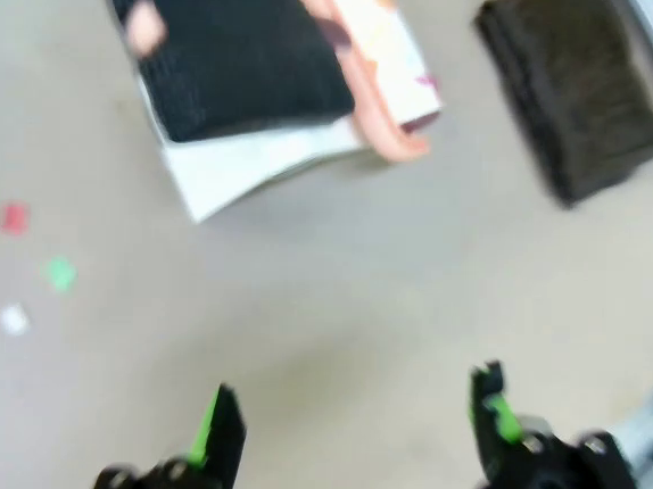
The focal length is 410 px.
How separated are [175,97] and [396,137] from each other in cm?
12.6

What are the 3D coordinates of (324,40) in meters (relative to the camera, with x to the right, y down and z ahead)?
(0.000, -0.085, 0.158)

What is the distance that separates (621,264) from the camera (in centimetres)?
29.6

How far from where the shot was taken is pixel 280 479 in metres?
0.265

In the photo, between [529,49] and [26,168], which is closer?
[26,168]

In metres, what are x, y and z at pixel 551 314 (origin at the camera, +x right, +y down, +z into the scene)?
(0.176, 0.054, 0.287)

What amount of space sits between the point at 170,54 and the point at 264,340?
19.3 centimetres

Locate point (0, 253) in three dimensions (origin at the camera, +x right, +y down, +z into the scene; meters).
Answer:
(-0.231, 0.005, 0.229)

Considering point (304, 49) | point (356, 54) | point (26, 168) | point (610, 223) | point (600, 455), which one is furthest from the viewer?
point (610, 223)

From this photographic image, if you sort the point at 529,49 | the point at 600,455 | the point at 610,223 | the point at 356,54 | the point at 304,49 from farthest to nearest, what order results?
1. the point at 610,223
2. the point at 529,49
3. the point at 356,54
4. the point at 304,49
5. the point at 600,455

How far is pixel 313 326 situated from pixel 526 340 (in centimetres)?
16.4

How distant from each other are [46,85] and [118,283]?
0.153 meters

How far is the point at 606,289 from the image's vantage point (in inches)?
11.61

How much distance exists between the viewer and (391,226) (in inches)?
10.44

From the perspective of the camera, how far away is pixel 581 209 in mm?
286

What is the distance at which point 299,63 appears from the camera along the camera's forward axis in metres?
0.142

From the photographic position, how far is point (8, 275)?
0.758 feet

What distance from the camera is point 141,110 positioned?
0.788 ft

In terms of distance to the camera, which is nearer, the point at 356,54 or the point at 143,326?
the point at 356,54

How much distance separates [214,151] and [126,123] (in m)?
0.079

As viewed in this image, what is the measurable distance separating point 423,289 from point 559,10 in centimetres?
25.8

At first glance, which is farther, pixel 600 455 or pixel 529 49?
pixel 529 49

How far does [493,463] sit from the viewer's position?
85 mm
